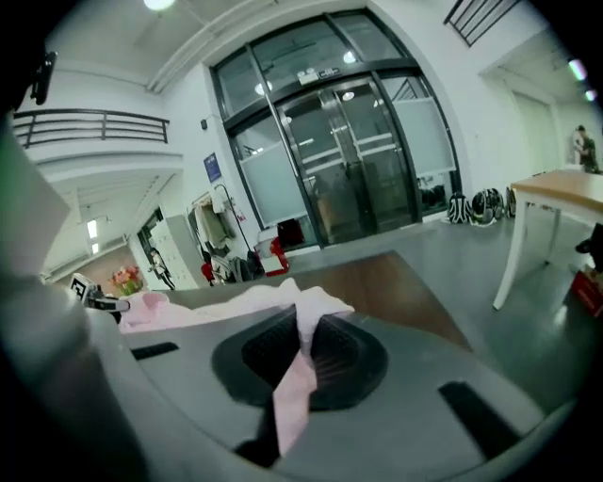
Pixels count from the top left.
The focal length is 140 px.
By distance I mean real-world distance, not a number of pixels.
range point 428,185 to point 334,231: 172 centimetres
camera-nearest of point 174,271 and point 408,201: Point 408,201
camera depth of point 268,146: 205 centimetres
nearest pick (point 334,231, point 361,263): Point 361,263
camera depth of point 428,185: 175 centimetres
